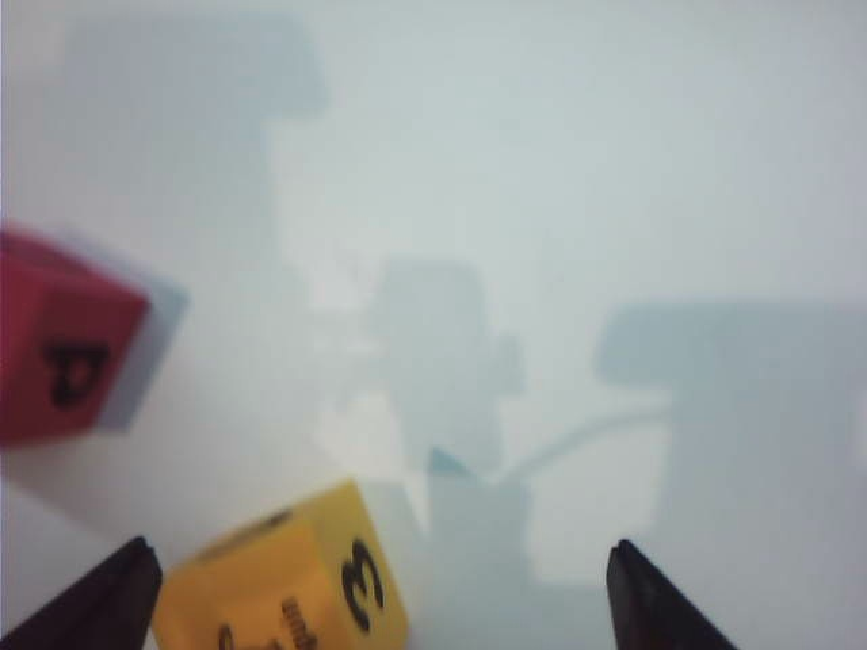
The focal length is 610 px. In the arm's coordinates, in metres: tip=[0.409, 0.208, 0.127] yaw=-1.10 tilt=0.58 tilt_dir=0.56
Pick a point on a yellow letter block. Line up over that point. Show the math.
Yellow letter block: at (300, 581)
Going straight down, the gripper lands at: (434, 453)
Gap right in the picture ≈ -0.028 m
Gap up in the picture ≈ -0.024 m
Picture right, in the arm's axes = (cos(yaw), sin(yaw)) = (cos(-1.10), sin(-1.10)) = (0.454, -0.891)
Picture up, in the arm's axes = (-sin(yaw), cos(yaw)) = (0.891, 0.454)
Move = gap right × picture right + gap up × picture up = -0.028 × (0.454, -0.891) + (-0.024) × (0.891, 0.454) = (-0.034, 0.014) m
New position = tip + move = (0.409, 0.208) + (-0.034, 0.014) = (0.375, 0.222) m
Length of the move = √((-0.034)² + 0.014²) = 0.037 m
Lined up to begin with (within 0.02 m)? 0.037 ≥ 0.02, so no
